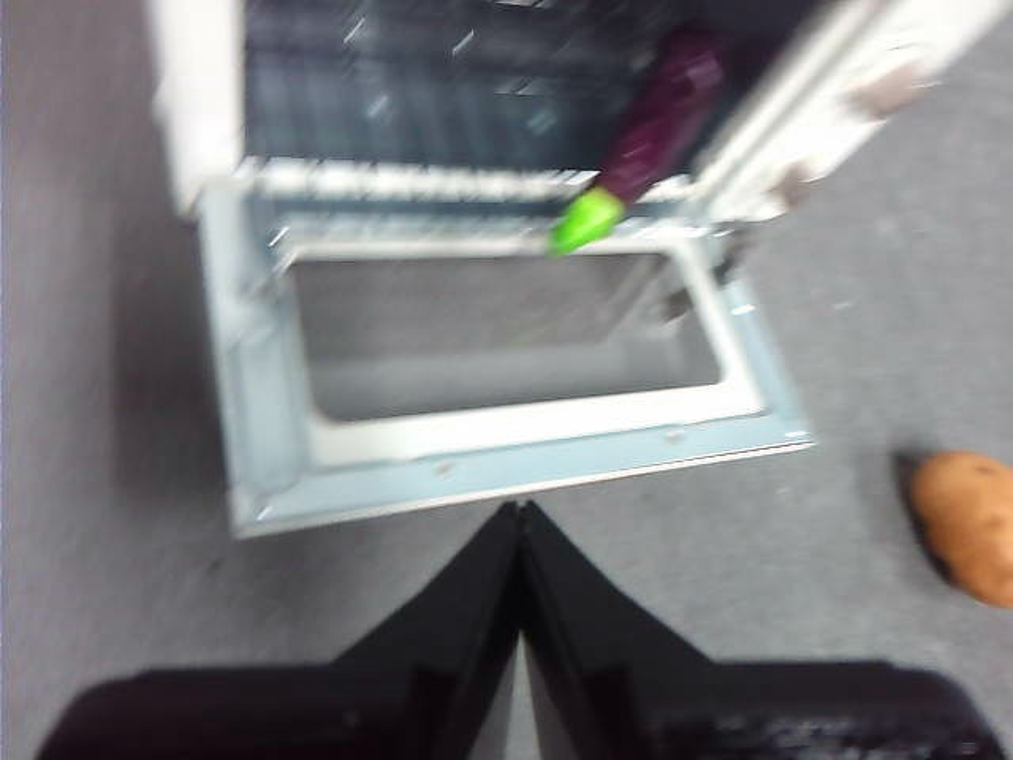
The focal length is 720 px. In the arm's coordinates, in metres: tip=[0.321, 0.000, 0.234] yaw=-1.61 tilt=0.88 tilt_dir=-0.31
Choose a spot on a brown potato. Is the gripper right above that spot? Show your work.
Brown potato: pixel (961, 490)
Going straight down, the gripper lands at: (364, 678)
Offset right in the picture ≈ 0.328 m
Offset up in the picture ≈ 0.106 m
Picture right, in the arm's axes = (cos(yaw), sin(yaw)) = (cos(-1.61), sin(-1.61)) = (-0.039, -0.999)
Picture up, in the arm's axes = (-sin(yaw), cos(yaw)) = (0.999, -0.039)
Move = offset right · picture right + offset up · picture up = 0.328 · (-0.039, -0.999) + 0.106 · (0.999, -0.039) = (0.093, -0.332) m
Goal = tip + move = (0.321, 0.000) + (0.093, -0.332) = (0.414, -0.332) m
Length of the move = √(0.093² + (-0.332)²) = 0.345 m
Lined up (within 0.02 m)? 0.345 ≥ 0.02, so no
